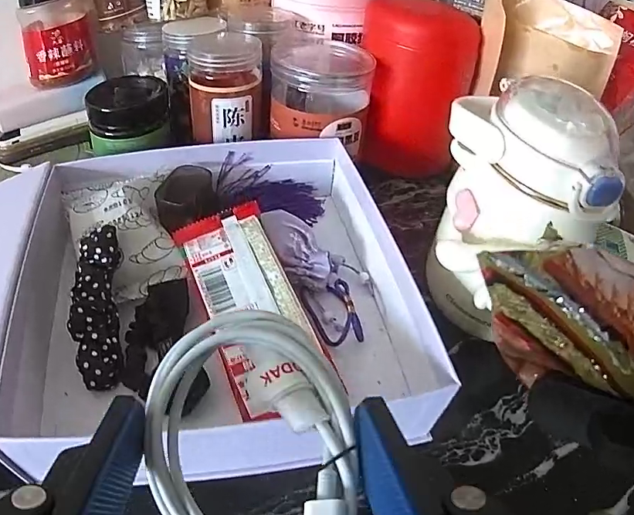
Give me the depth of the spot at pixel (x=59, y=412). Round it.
About 0.23m

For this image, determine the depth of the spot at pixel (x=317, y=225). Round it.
About 0.37m

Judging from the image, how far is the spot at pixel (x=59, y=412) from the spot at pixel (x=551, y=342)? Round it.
About 0.25m

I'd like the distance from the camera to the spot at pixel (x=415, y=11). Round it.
About 0.35m

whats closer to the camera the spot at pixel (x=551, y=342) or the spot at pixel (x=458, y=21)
The spot at pixel (x=551, y=342)

